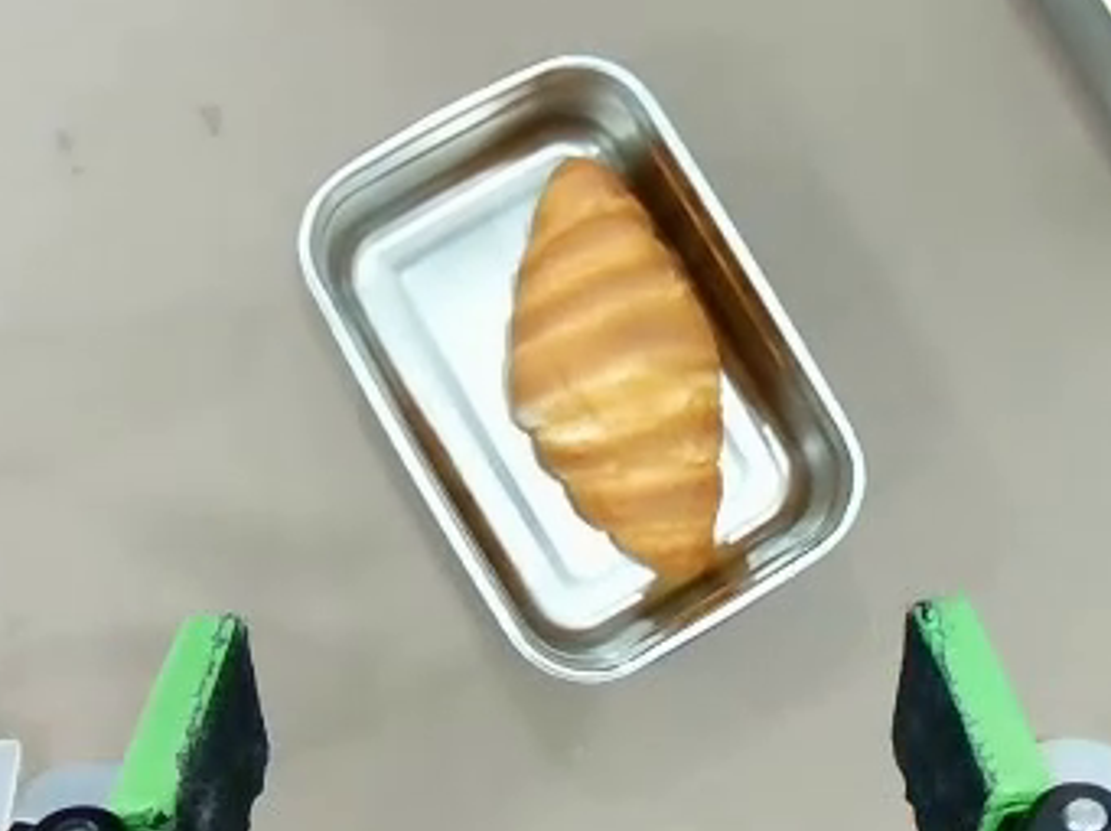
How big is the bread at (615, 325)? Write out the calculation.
True size ≈ 12.4 cm
Opposite edges: (615, 174), (615, 539)
Apparent size = 539 - 174 = 365 px
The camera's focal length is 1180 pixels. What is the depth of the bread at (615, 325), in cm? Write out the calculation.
Distance from the camera = focal length * true size / apparent size = 1180 * 12.4 / 365 = 40.1 cm
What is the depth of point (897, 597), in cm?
41.3
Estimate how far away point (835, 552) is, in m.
0.414
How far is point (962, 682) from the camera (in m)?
0.114
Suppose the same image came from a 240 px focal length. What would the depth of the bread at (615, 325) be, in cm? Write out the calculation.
Distance from the camera = focal length * true size / apparent size = 240 * 12.4 / 365 = 8.2 cm
